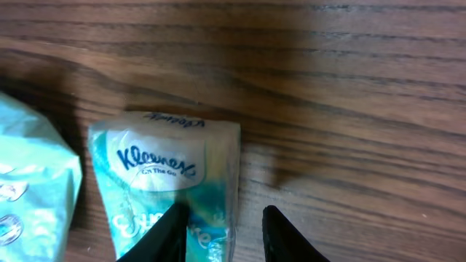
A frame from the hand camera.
### The Kleenex pack at column 156, row 167: how do the jaws need to move on all three axes to get there (centimetres)? Return JSON. Positive means right and down and forward.
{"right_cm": -2.6, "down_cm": -2.4, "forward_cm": -0.2}

### By how much should the gripper move forward to bring its tips level with the sachet at column 33, row 190 (centimetres)? Return JSON.
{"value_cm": 1.3}

### Which way and how far, horizontally and vertically, to line the fingers up with the sachet at column 33, row 190 (centimetres)? Return JSON. Count right and down as positive.
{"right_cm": -9.0, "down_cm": -0.2}

